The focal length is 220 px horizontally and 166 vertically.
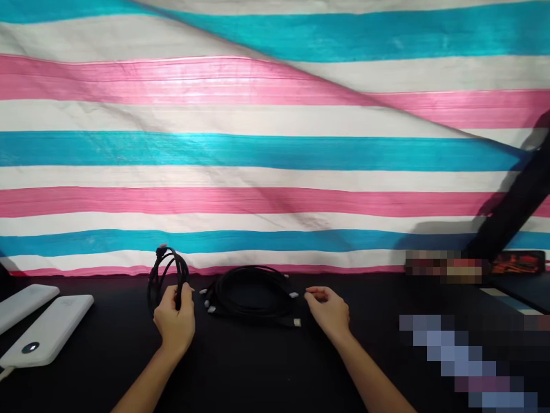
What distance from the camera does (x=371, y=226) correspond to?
545 mm

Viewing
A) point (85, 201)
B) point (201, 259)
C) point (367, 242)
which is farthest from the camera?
point (367, 242)

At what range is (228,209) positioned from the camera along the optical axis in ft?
1.470

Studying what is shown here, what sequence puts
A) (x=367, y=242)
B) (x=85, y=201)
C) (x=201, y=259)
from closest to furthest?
(x=85, y=201) < (x=201, y=259) < (x=367, y=242)

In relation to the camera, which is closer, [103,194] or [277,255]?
[103,194]

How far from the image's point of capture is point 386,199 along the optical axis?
0.505 meters

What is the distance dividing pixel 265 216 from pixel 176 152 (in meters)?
0.244

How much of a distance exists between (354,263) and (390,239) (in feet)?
0.365

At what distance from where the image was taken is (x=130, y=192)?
38.2 cm

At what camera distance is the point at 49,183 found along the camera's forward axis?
1.109 feet

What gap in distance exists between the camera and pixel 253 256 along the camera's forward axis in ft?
1.731

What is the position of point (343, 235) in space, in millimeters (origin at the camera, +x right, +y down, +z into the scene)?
(154, 89, 552)

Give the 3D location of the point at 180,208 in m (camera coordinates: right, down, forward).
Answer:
(-0.193, 0.005, 0.423)

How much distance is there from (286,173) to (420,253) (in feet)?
1.519

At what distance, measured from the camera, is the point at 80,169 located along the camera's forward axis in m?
0.342

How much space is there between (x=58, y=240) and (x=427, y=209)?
810 millimetres

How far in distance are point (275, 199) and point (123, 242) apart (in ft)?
1.205

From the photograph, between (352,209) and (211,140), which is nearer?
(211,140)

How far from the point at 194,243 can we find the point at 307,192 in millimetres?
292

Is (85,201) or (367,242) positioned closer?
(85,201)

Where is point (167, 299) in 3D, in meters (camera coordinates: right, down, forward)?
(-0.165, 0.191, 0.305)

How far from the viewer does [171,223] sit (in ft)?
1.421

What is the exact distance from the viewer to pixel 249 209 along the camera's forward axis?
459 millimetres
